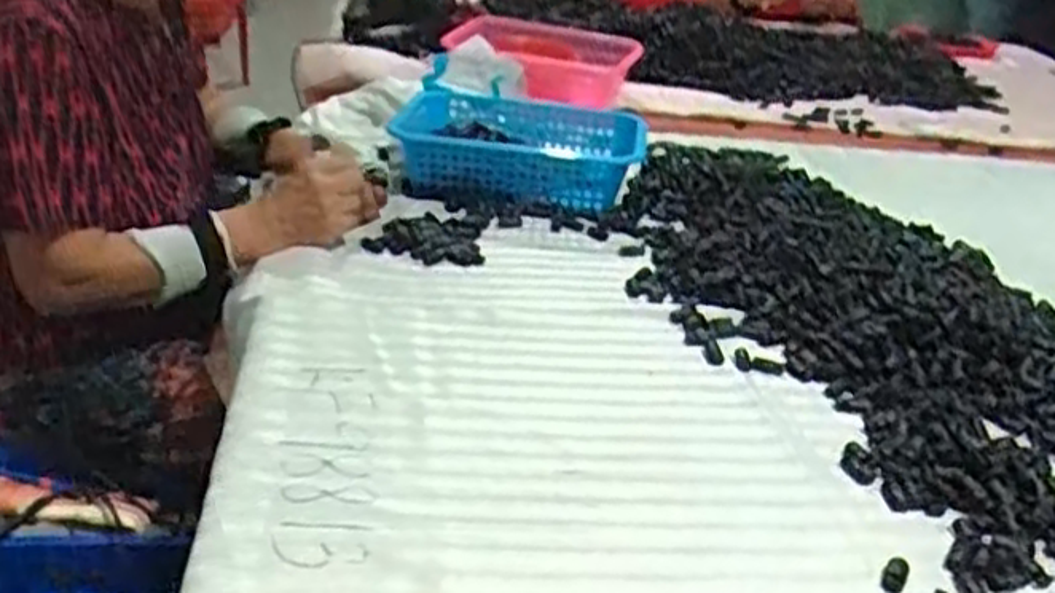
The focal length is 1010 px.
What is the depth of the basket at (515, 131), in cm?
128.5
